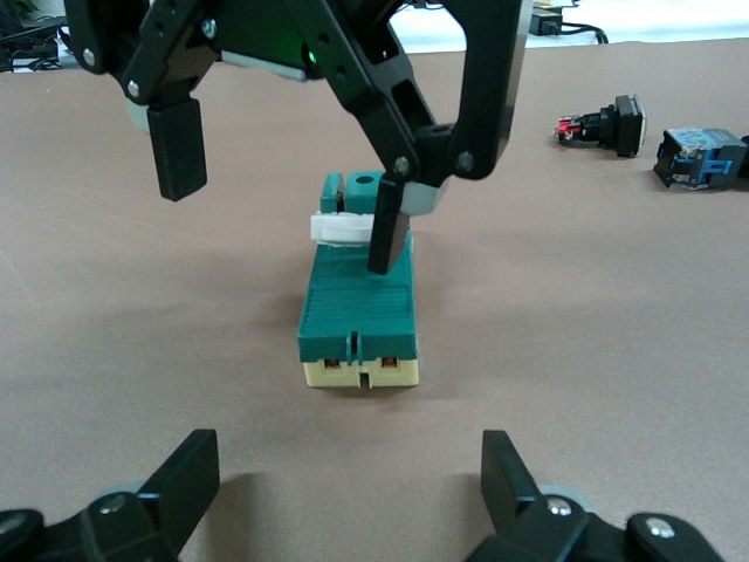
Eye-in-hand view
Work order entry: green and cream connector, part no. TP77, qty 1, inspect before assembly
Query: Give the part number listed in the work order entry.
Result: The part number listed is TP77.
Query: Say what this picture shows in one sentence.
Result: Black robotic gripper arms reach over a brownish-grey work surface where a green and cream plastic connector-like part lies, with a few smaller components off to the right.
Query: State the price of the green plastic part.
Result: Can't tell from the photo.
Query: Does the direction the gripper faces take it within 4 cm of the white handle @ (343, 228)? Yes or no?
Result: no
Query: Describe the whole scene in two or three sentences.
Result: A green plastic part with a white band and a cream-coloured end lies near the middle of a plain brownish-grey surface, with a black mechanical arm and its fingers above it. Two more black gripper fingers come in from the bottom corners. At the upper right are a small black component with a red part and a blue and black component, and some cables are visible along the far edge.
